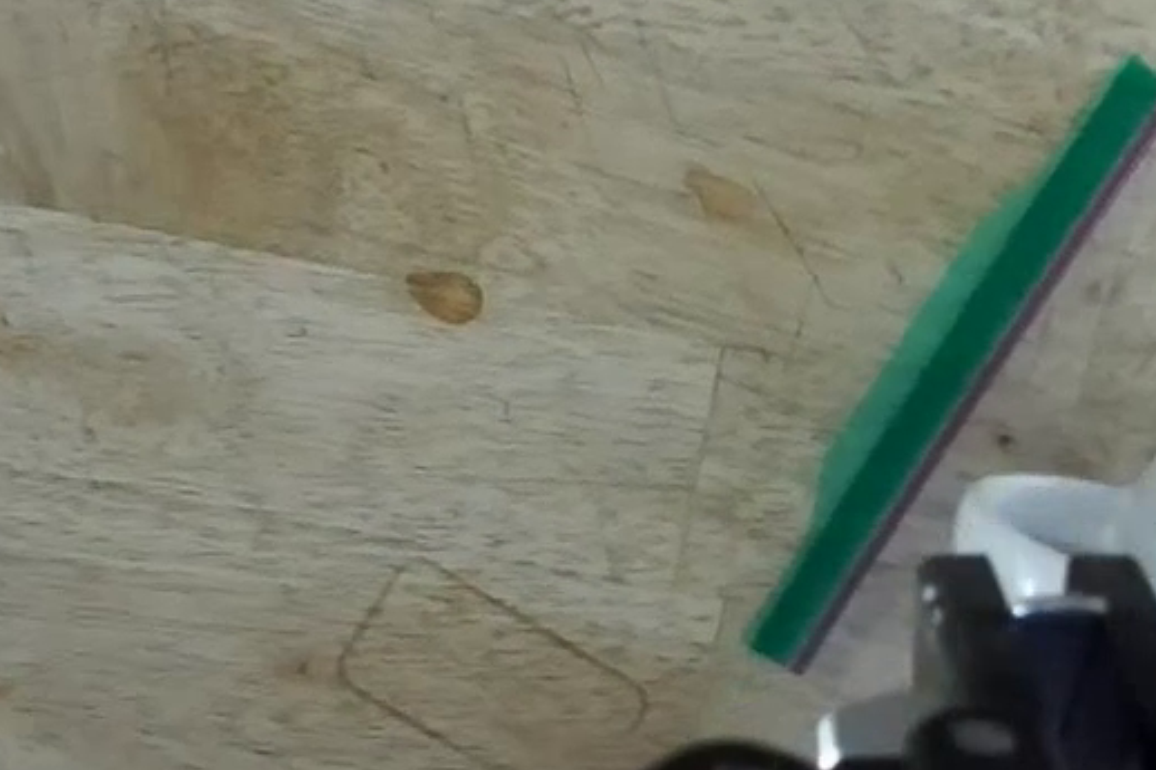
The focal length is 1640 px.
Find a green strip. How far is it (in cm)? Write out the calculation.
Location: (949, 351)
Edges: (755, 648), (1138, 59)
Apparent size = sqrt((1138 - 755)^2 + (648 - 59)^2) = 703 px
True size ≈ 16.5 cm
Depth = focal length * true size / apparent size = 1640 * 16.5 / 703 = 38.5 cm
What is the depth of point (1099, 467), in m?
0.39
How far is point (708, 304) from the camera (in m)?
0.38
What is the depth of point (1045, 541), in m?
0.33
